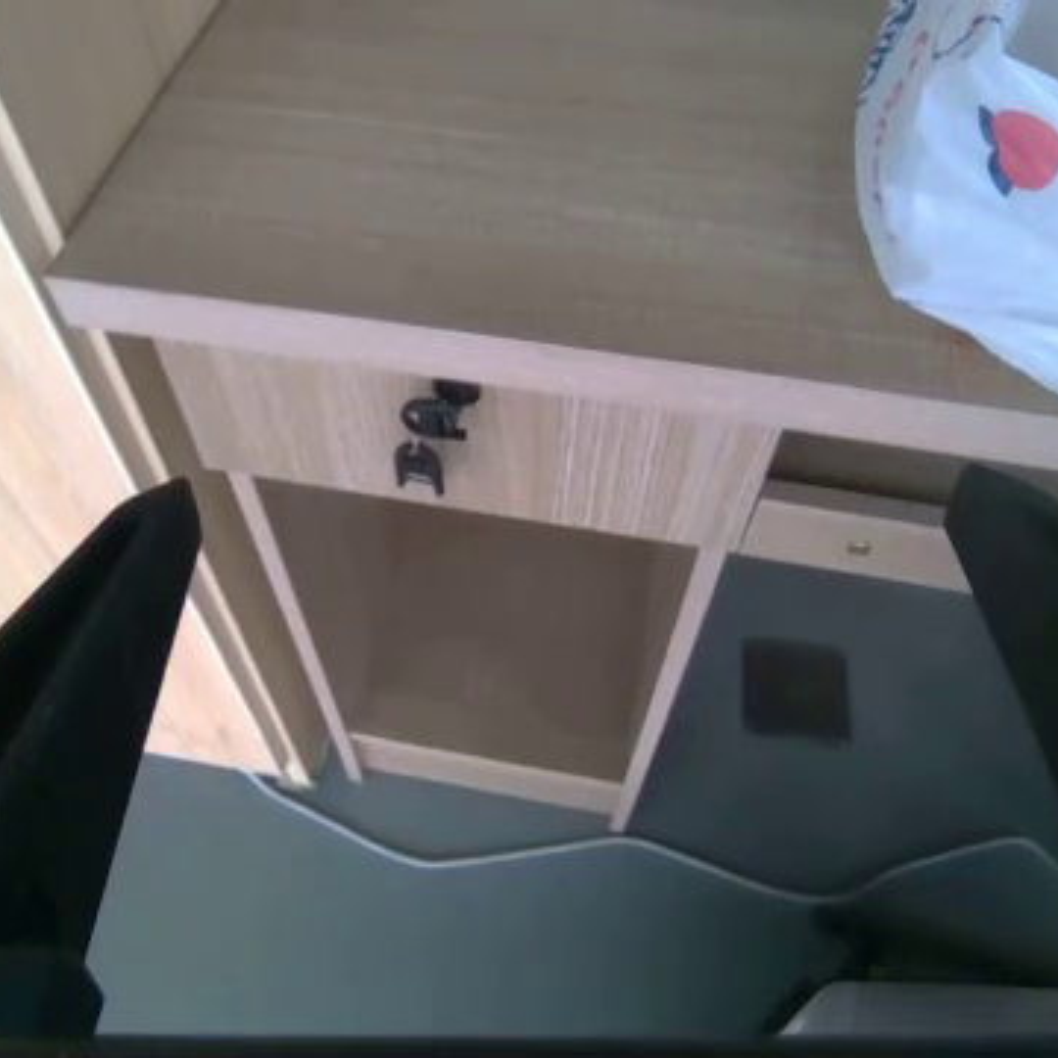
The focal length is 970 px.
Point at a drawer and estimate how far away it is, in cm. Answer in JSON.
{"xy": [568, 459], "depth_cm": 47.8}
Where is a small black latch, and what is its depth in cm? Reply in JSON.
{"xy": [415, 459], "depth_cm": 46.7}
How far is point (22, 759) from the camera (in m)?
0.085
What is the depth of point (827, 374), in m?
0.384
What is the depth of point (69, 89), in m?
0.418
